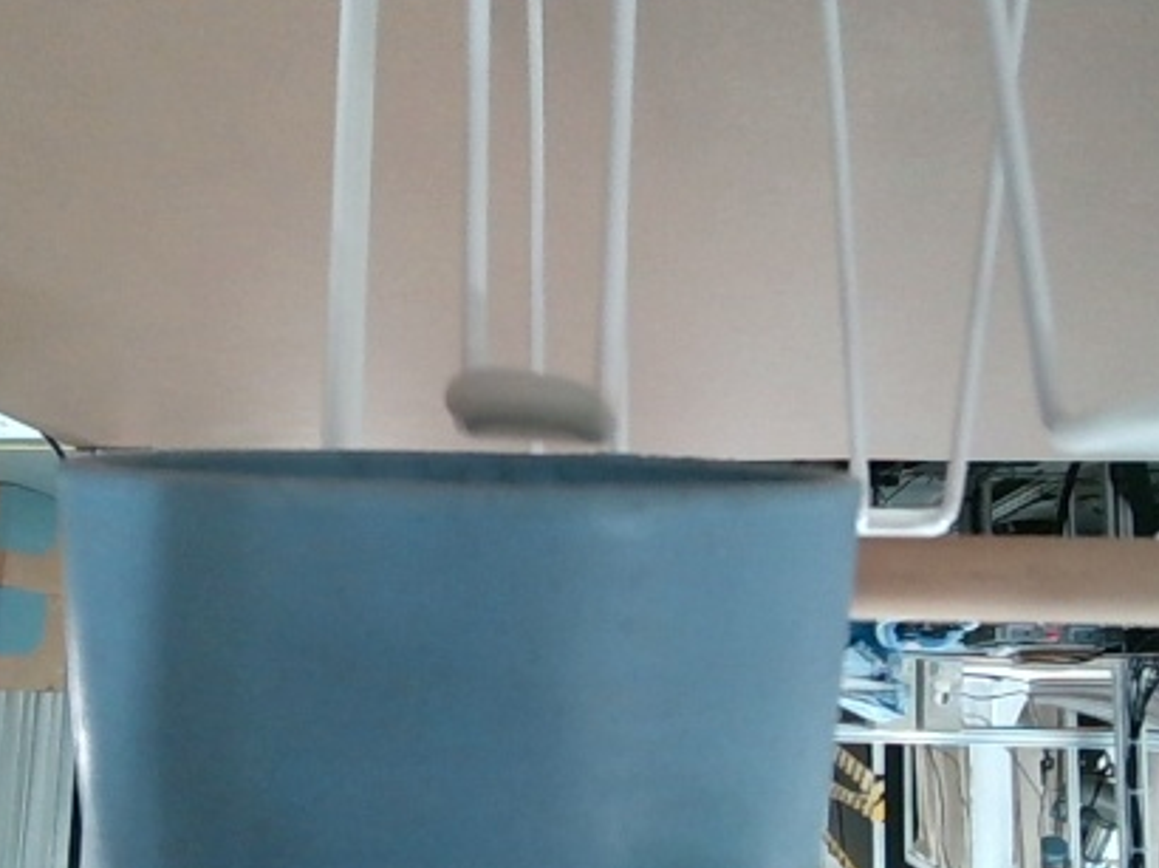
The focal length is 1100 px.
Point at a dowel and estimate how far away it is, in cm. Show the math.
Pixel: (1137, 581)
Endpoints: (1150, 541), (1150, 626)
Size in the image = 626 - 541 = 85 px
True size ≈ 1.3 cm
Distance from the camera = focal length * true size / size in the image = 1100 * 1.3 / 85 = 16.8 cm
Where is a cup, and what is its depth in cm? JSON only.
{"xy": [453, 835], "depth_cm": 8.3}
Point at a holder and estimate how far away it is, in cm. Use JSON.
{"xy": [846, 213], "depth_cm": 40.7}
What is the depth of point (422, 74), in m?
0.340
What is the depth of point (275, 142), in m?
0.385
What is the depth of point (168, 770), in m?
0.088
